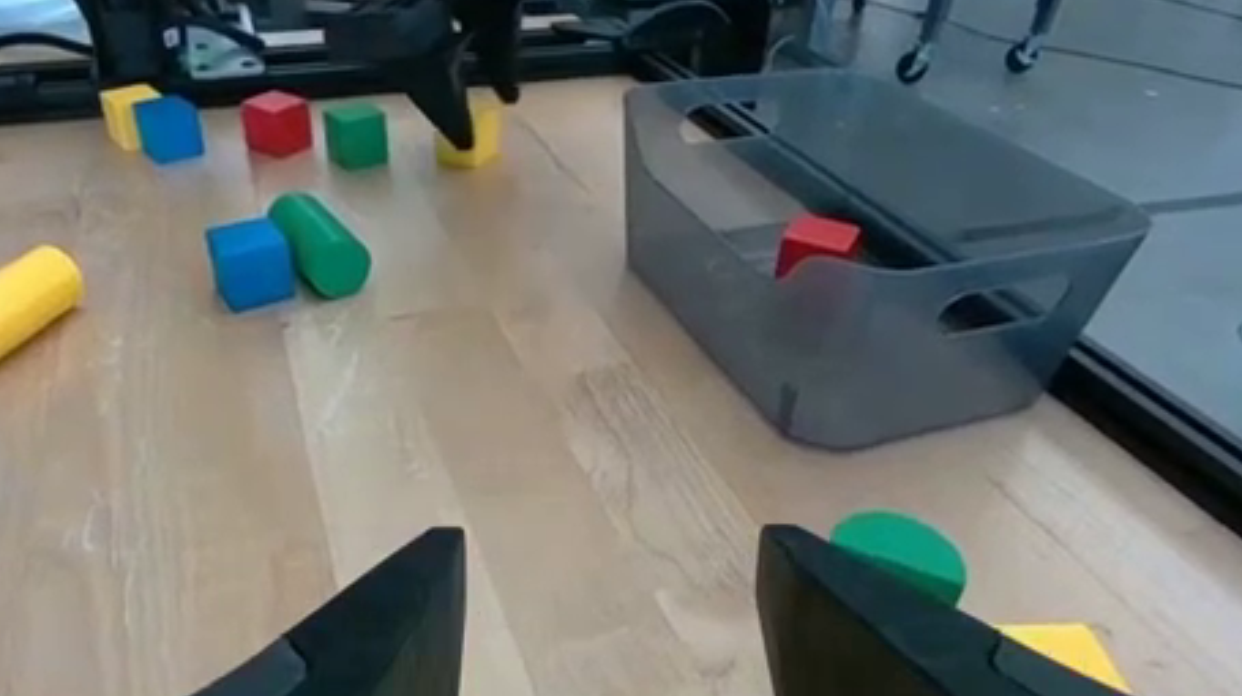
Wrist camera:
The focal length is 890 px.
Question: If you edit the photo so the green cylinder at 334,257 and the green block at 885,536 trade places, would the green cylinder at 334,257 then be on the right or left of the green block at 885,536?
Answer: right

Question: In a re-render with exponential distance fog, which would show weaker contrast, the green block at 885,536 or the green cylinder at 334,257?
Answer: the green cylinder

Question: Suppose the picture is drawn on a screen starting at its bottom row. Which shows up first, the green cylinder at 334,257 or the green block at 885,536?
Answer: the green block

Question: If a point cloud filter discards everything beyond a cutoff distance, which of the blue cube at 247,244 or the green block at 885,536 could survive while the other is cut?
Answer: the green block

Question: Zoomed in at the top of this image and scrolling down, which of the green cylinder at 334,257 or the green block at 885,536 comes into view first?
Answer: the green cylinder

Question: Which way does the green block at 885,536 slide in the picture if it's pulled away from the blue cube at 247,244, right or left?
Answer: right

